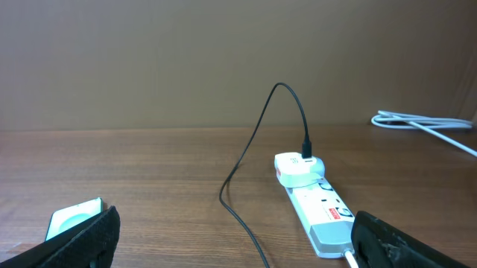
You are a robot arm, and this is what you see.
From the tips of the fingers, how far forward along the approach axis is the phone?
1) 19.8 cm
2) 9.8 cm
1
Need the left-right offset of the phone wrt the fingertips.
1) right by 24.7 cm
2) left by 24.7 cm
2
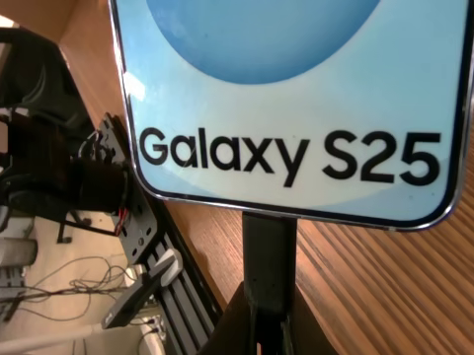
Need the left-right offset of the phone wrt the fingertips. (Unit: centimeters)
right by 0.6 cm
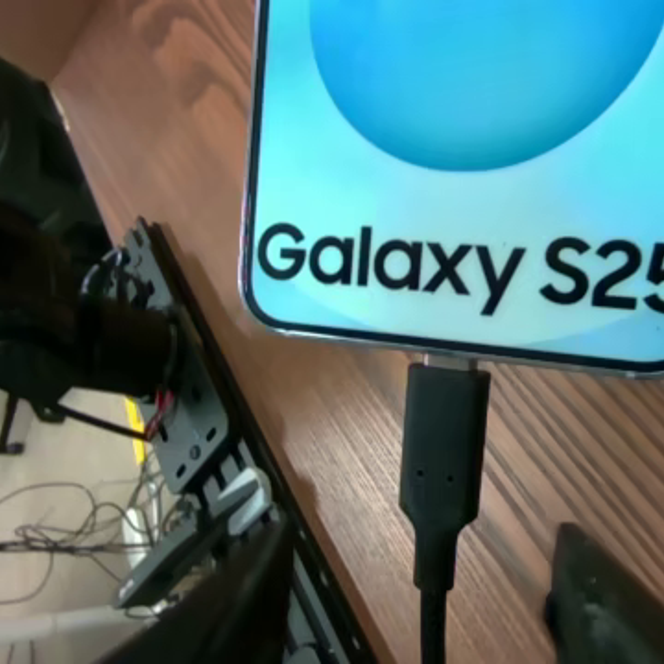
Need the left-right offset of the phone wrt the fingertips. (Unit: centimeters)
right by 1.0 cm
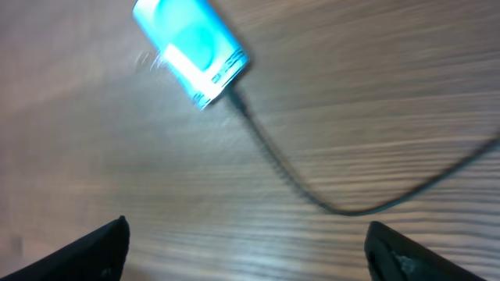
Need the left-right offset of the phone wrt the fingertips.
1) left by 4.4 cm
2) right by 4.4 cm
1
